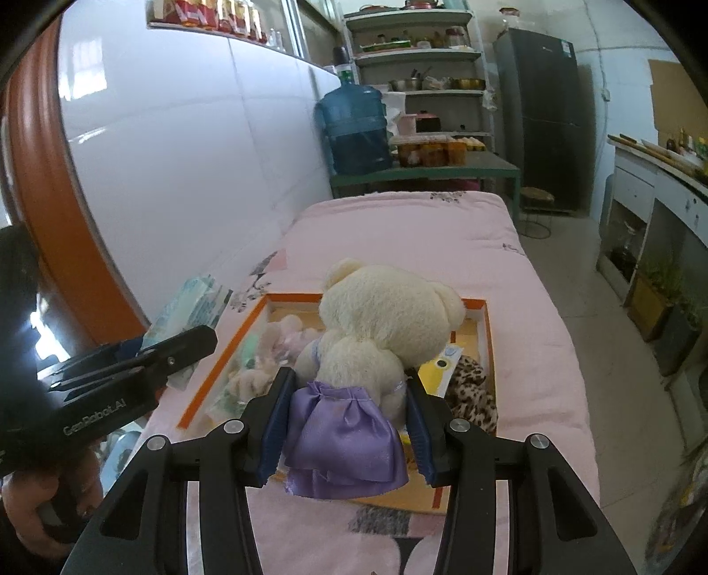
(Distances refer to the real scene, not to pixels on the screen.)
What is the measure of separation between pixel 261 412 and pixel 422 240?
467 millimetres

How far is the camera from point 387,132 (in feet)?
3.305

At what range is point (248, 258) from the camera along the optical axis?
0.562 m

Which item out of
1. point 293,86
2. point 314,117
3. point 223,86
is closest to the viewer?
point 223,86

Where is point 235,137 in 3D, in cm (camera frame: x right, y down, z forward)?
(-25.1, -36.1, 48.1)

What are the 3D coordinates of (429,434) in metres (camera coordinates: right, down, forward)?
(0.024, 0.040, 0.074)

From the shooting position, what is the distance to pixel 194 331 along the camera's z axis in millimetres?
141

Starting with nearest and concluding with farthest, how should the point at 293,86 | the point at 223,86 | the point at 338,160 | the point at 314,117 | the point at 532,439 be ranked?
the point at 532,439
the point at 223,86
the point at 293,86
the point at 314,117
the point at 338,160

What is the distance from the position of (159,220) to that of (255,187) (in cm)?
30.1

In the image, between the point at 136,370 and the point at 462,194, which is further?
the point at 462,194

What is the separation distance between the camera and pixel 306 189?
859 mm

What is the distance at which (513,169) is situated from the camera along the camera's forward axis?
0.868 meters

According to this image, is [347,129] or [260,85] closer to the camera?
[260,85]

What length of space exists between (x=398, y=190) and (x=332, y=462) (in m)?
1.238

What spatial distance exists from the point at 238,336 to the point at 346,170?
1.001 meters

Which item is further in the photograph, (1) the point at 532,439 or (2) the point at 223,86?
(2) the point at 223,86

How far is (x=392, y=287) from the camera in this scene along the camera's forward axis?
106mm

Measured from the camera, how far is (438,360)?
0.741ft

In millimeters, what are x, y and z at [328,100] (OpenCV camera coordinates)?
(-84, -824, 891)

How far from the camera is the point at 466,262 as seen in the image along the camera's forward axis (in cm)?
41.6

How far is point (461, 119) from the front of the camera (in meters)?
1.743

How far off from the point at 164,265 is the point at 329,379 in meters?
0.378

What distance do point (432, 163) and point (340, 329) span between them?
110.6cm
